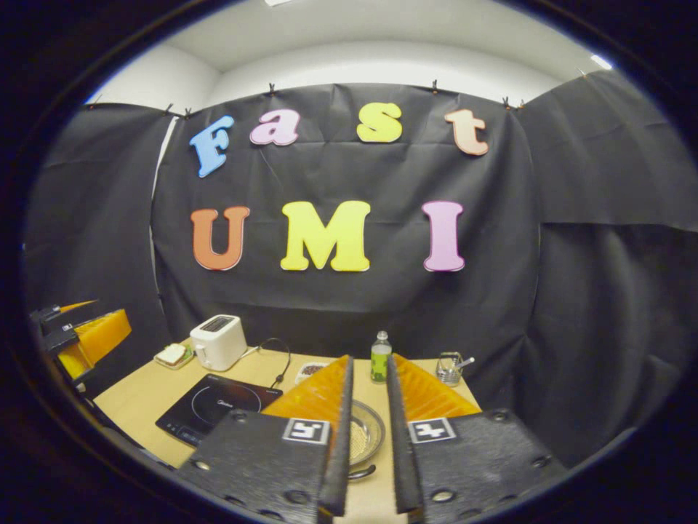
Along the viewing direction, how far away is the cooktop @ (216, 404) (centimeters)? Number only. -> 41.5
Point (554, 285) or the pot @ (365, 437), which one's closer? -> pot @ (365, 437)
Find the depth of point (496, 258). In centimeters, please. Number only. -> 82.1
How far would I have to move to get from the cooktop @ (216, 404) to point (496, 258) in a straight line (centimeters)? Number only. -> 112.1
